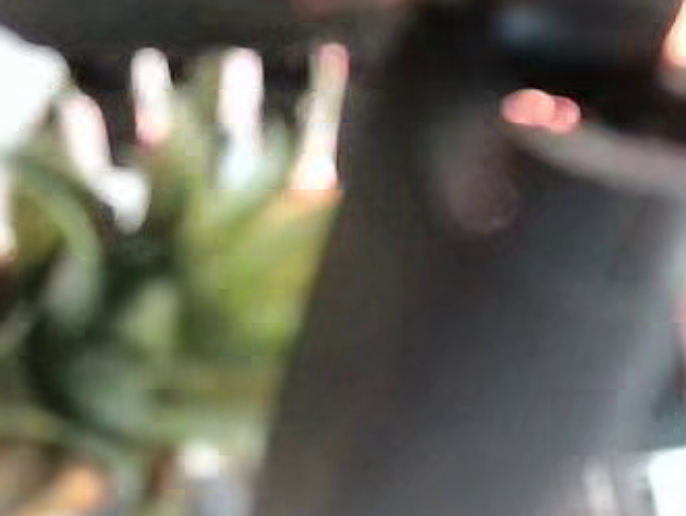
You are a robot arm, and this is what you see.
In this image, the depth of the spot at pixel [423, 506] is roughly 0.069 m.
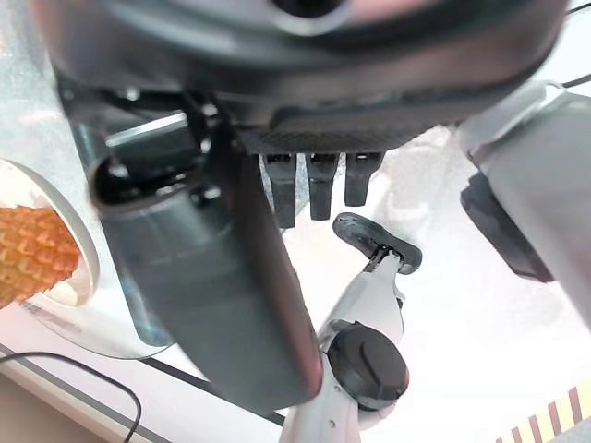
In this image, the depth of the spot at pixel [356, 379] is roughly 0.288 m.
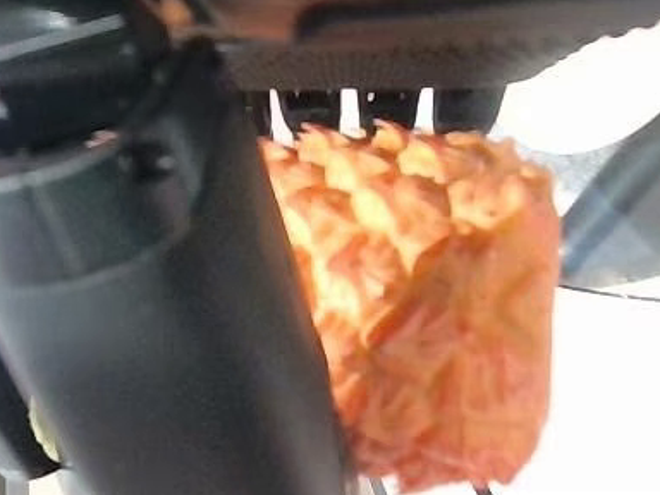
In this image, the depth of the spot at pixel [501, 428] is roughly 0.113 m.
